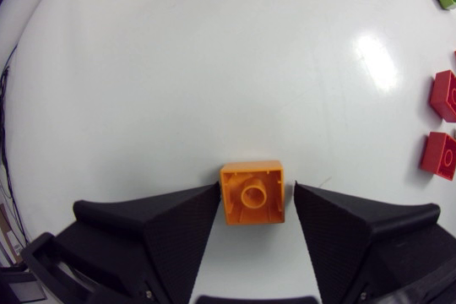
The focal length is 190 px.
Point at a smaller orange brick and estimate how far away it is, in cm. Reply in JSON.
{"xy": [252, 180], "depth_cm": 9.7}
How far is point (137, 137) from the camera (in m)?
0.118
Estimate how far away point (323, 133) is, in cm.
11.4
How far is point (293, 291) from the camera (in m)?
0.125
